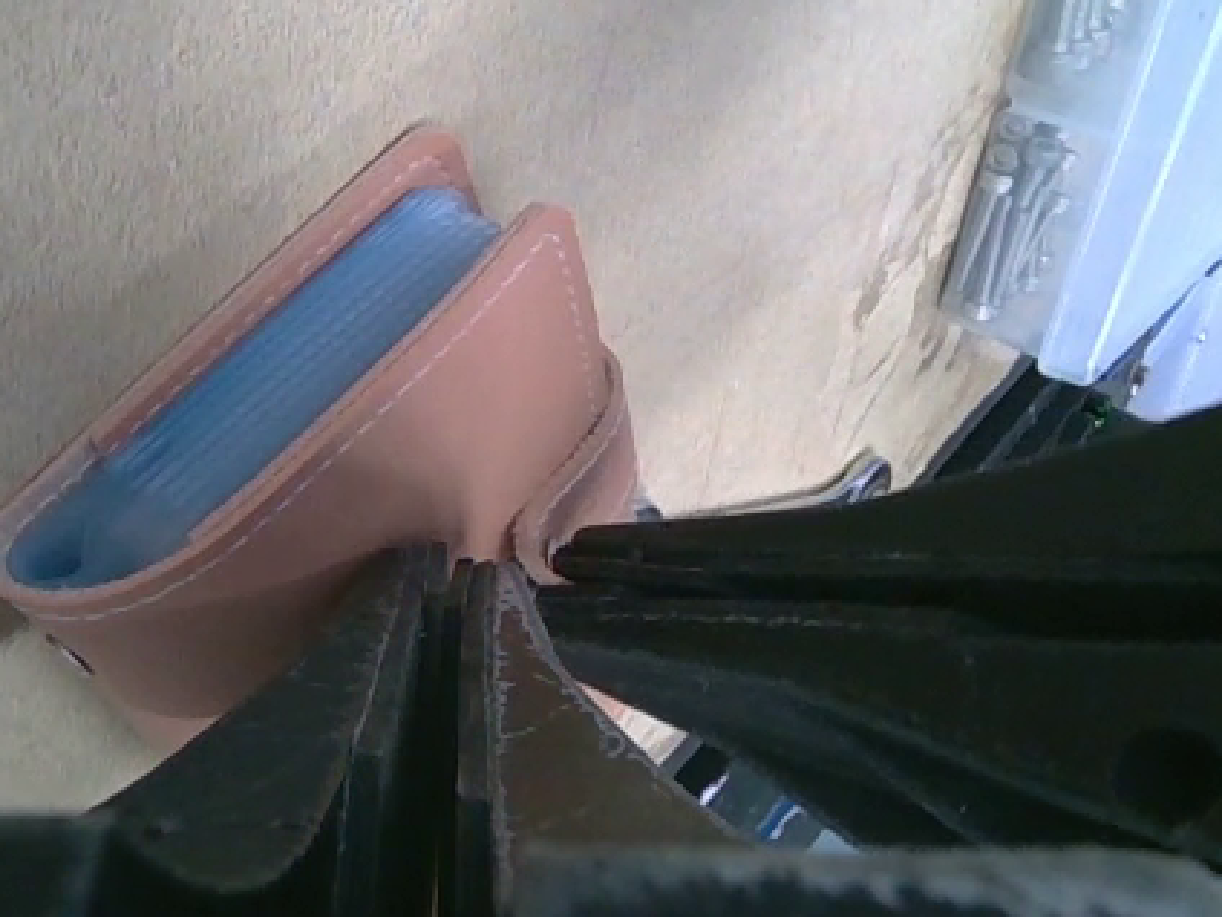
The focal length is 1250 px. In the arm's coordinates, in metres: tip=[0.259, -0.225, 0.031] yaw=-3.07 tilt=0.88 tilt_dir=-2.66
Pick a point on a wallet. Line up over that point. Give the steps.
Wallet: at (381, 408)
Going straight down, the gripper lands at: (293, 478)
Offset right in the image ≈ -0.007 m (as if seen from straight overhead; perspective puts the point's pixel right of the landing spot)
Offset up in the image ≈ 0.026 m
Image right, in the arm's axes = (cos(yaw), sin(yaw)) = (cos(-3.07), sin(-3.07)) = (-0.997, -0.072)
Image up, in the arm's axes = (-sin(yaw), cos(yaw)) = (0.072, -0.997)
Move = offset right × image right + offset up × image up = -0.007 × (-0.997, -0.072) + 0.026 × (0.072, -0.997) = (0.009, -0.025) m
Target = tip + move = (0.259, -0.225) + (0.009, -0.025) = (0.268, -0.250) m
Distance to move = √(0.009² + (-0.025)²) = 0.027 m
Lined up already (within 0.02 m)? 0.027 ≥ 0.02, so no
